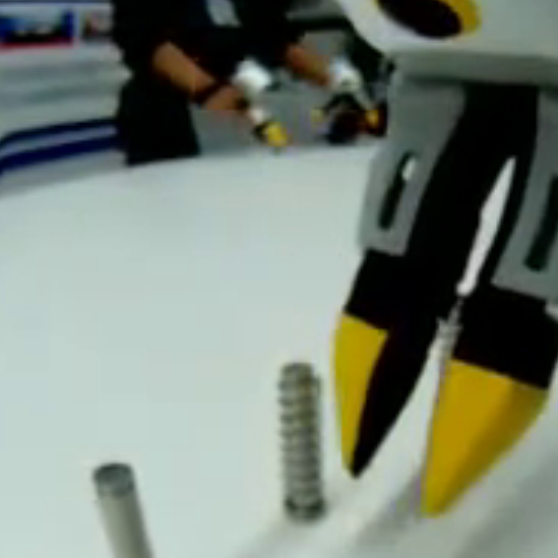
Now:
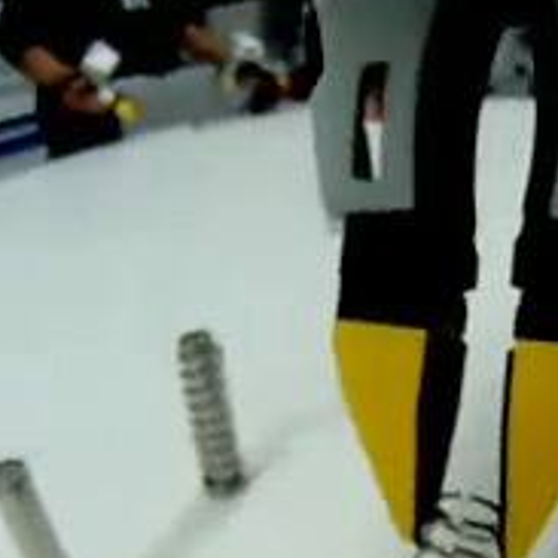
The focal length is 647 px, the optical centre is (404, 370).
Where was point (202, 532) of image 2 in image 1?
[280, 551]
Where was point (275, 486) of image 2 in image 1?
[352, 514]
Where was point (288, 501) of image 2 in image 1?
[363, 530]
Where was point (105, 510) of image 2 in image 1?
[184, 519]
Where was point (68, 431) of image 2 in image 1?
[149, 439]
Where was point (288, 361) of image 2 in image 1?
hidden
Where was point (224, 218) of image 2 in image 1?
[304, 248]
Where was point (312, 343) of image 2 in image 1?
hidden
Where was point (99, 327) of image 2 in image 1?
[180, 342]
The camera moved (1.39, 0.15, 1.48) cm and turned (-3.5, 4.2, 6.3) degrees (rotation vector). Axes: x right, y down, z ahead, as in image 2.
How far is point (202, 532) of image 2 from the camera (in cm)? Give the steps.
Same point in image 1: (280, 551)
Lens distortion: too large to triangulate
Estimated depth: about 20.0 cm
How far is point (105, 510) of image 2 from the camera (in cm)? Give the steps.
Same point in image 1: (184, 519)
Lens distortion: too large to triangulate
Estimated depth: about 20.9 cm
